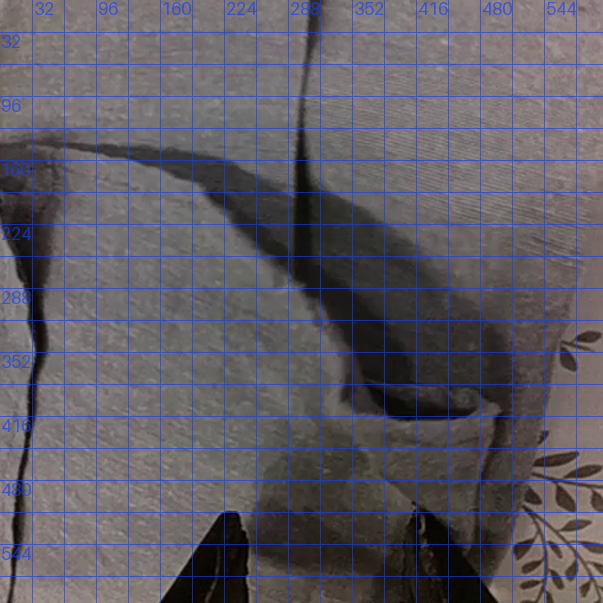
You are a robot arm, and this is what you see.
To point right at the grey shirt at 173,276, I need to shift 33 mm to the left and 34 mm up.
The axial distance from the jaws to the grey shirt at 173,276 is 41 mm.
